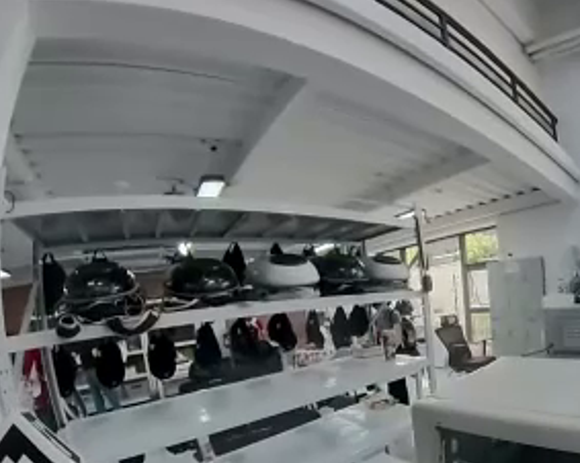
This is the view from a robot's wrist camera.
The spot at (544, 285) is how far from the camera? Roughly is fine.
about 3.4 m
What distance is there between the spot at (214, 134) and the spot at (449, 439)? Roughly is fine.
about 3.1 m
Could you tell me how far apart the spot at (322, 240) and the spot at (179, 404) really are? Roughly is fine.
about 1.4 m
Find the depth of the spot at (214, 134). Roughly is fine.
about 3.0 m
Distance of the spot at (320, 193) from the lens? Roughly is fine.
about 4.4 m
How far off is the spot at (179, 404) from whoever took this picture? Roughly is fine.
about 1.5 m
